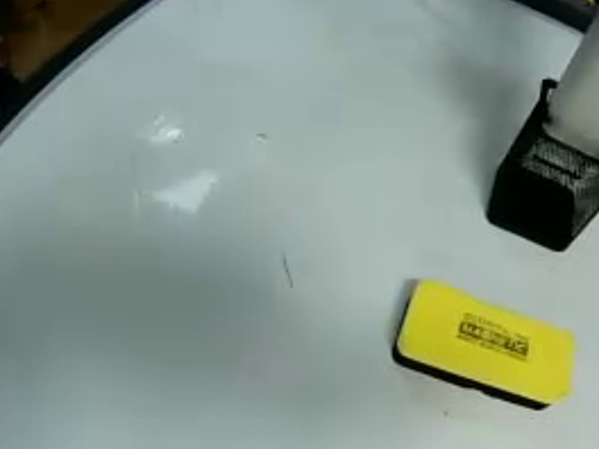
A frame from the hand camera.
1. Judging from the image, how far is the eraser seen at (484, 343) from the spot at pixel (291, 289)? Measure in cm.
Going straight from the eraser seen at (484, 343) to the spot at pixel (291, 289) covers 12.5 centimetres.
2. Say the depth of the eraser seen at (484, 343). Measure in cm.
The eraser seen at (484, 343) sits 25.7 centimetres from the camera.
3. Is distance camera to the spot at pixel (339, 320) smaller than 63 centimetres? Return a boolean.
true
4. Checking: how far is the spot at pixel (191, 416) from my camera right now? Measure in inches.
The spot at pixel (191, 416) appears at a camera distance of 10.1 inches.
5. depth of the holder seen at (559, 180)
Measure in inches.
The estimated depth of the holder seen at (559, 180) from the camera is 11.4 inches.
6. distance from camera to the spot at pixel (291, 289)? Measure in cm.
Looking through the camera, the spot at pixel (291, 289) is about 30.6 centimetres away.
